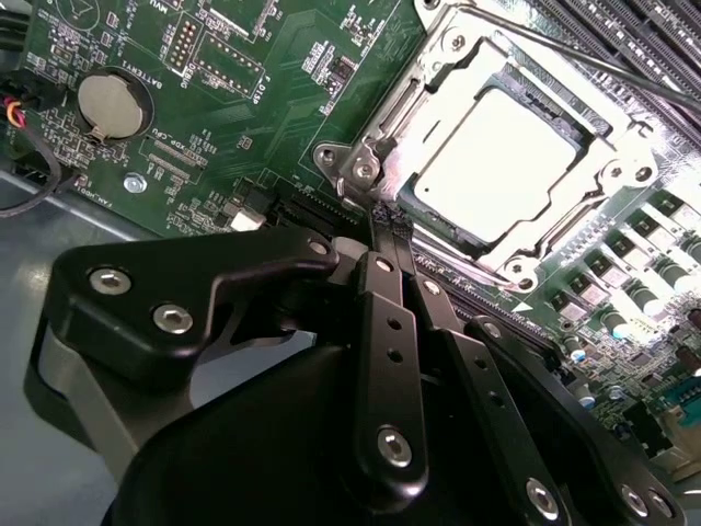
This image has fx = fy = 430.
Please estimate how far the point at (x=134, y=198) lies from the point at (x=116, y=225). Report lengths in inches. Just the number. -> 0.5
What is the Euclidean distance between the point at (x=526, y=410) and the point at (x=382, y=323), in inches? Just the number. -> 1.6
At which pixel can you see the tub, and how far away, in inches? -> no tub in this image
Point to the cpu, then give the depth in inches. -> (x=504, y=159), 5.5 inches
